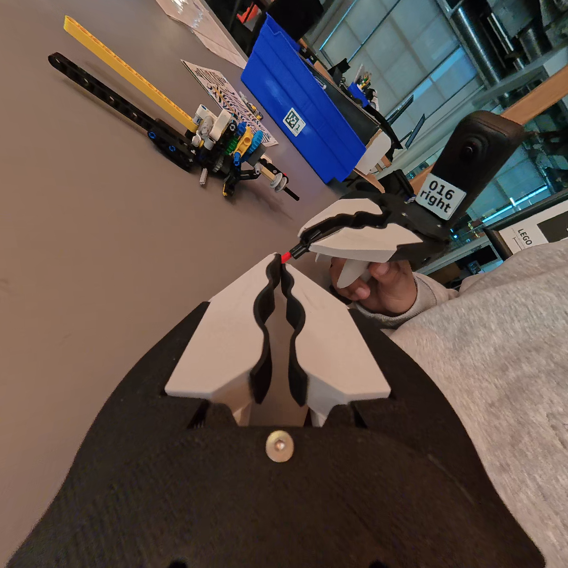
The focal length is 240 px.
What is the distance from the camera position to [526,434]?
157mm

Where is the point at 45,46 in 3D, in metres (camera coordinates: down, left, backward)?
(-0.176, 0.177, -0.177)

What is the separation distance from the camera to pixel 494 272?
283 millimetres

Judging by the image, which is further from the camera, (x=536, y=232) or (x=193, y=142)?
(x=536, y=232)

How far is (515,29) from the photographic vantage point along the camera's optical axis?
3.398 m

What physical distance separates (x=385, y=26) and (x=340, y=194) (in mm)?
6851

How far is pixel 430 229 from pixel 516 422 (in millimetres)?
153

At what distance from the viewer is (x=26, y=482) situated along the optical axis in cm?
8.1

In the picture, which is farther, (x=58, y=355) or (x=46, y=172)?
(x=46, y=172)

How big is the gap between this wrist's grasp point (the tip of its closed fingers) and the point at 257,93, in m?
0.487

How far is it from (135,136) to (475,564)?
27.5cm

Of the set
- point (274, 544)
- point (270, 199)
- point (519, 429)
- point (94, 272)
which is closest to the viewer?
point (274, 544)

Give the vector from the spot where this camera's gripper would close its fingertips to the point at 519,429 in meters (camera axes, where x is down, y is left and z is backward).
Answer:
(0.112, -0.159, -0.008)

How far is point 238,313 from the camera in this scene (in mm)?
91

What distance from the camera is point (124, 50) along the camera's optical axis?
244mm

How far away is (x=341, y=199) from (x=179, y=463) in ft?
0.637

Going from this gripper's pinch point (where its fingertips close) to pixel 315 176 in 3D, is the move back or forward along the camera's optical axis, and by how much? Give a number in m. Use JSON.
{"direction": "forward", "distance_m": 0.356}

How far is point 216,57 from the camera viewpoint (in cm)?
43.7

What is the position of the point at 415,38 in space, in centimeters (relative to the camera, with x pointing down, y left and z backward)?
(-495.2, -265.1, -481.4)

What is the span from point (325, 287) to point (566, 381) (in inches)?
8.16

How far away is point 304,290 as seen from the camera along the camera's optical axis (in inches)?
4.17

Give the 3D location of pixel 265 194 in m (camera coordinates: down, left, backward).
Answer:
(-0.115, 0.023, -0.307)

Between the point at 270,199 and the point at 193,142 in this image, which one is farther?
the point at 270,199

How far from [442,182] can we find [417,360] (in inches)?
6.59

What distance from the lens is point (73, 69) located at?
6.52 inches

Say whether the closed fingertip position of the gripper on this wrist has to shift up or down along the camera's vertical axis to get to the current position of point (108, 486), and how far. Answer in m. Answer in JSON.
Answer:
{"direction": "down", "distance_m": 0.052}

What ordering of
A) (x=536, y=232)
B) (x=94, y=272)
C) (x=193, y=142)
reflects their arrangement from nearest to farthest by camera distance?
1. (x=94, y=272)
2. (x=193, y=142)
3. (x=536, y=232)
